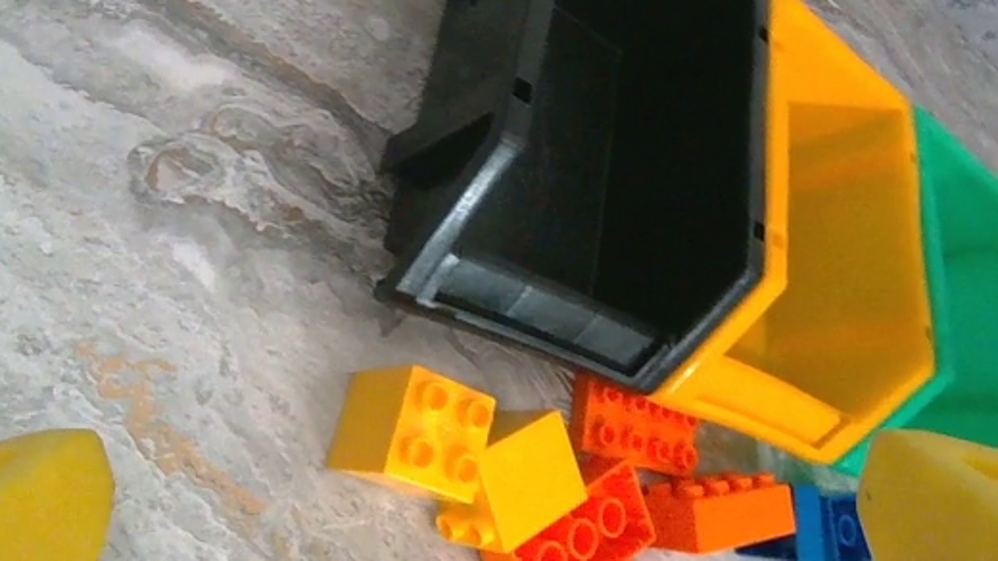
To line the gripper up with the black bin near 599,131, it needs to move 5.4 cm right.
Relative to the gripper, the yellow brick near 417,429 is on the left.
For the fingertips to be even with the black bin near 599,131, the arm must advance 25.6 cm.
The approach depth from the fingertips to the yellow brick near 417,429 is about 9.5 cm.
